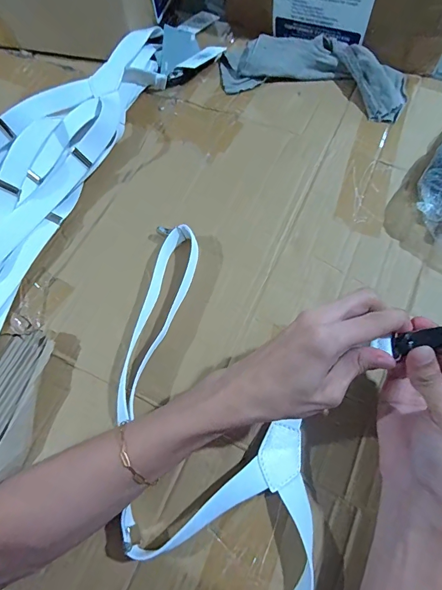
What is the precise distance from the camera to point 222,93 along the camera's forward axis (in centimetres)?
49.7

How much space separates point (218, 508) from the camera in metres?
0.296

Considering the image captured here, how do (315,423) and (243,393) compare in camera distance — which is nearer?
(243,393)

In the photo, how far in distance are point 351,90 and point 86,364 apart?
1.665ft

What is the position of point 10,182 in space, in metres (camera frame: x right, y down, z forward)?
(-0.236, -0.125, 0.396)

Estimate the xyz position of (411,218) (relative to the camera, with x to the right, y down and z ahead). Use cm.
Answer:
(21.7, -8.7, 40.4)

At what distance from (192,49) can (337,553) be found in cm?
63.4

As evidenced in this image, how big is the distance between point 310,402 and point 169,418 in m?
0.105

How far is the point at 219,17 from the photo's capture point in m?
0.607

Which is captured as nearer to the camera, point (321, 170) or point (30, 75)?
point (321, 170)

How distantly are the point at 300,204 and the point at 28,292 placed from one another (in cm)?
32.7

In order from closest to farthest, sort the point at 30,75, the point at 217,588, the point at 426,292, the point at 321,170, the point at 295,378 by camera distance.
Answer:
the point at 295,378 → the point at 217,588 → the point at 426,292 → the point at 321,170 → the point at 30,75

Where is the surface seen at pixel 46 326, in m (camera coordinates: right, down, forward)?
(-0.187, 0.034, 0.379)

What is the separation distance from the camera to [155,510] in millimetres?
309

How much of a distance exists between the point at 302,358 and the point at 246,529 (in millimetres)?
173

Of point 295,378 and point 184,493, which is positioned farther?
point 184,493

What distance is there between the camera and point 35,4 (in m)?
0.505

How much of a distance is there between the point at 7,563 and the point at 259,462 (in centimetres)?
19.7

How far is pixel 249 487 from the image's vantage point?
0.985 feet

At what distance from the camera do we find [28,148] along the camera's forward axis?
408 mm

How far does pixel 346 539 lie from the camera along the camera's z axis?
0.296 metres

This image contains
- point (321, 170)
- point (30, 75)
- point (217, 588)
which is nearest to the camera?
point (217, 588)

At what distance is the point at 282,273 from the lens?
1.278ft
